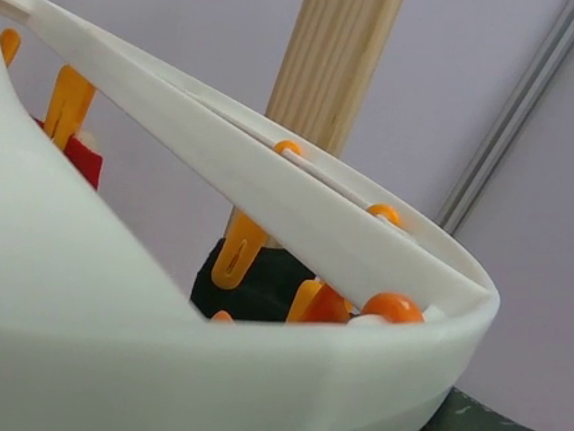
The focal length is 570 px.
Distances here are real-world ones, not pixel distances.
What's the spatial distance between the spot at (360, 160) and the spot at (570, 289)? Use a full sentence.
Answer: From the spot at (360, 160) to the spot at (570, 289) it is 32.0 cm.
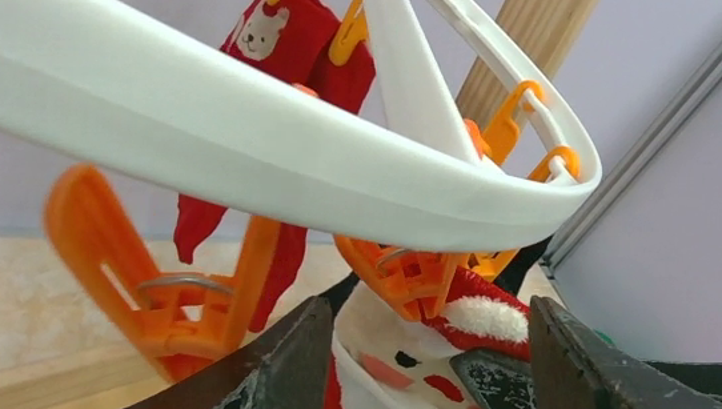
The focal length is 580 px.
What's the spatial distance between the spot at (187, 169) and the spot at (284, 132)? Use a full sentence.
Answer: From the spot at (187, 169) to the spot at (284, 132) it is 1.4 cm.
